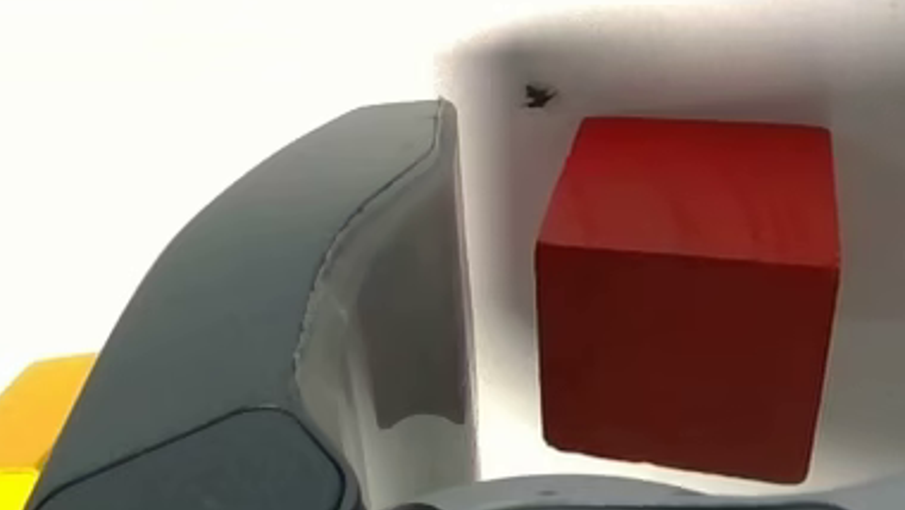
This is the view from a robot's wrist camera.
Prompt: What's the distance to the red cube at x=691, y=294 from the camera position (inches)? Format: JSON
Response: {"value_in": 4.8}

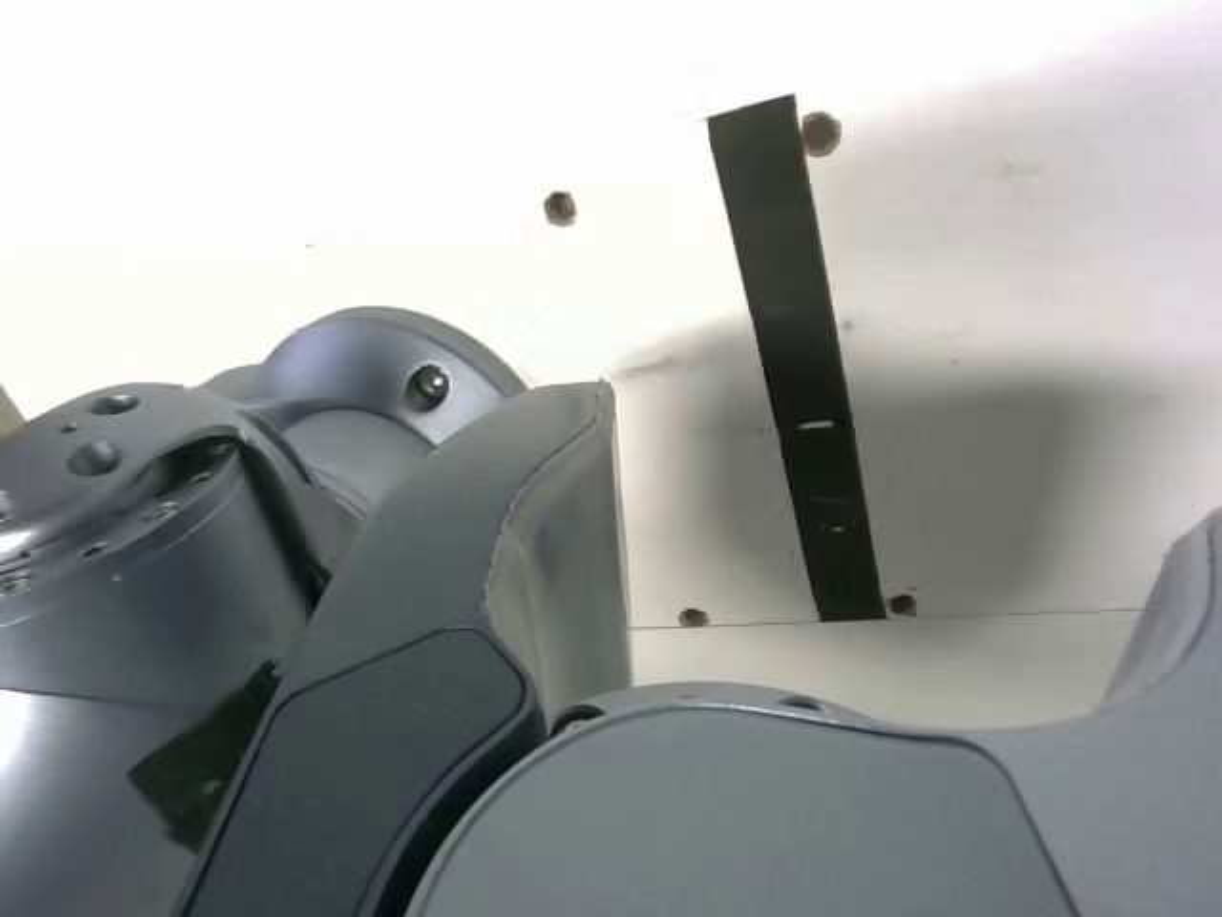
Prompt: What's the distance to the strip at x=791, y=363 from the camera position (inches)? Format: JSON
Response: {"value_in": 7.6}

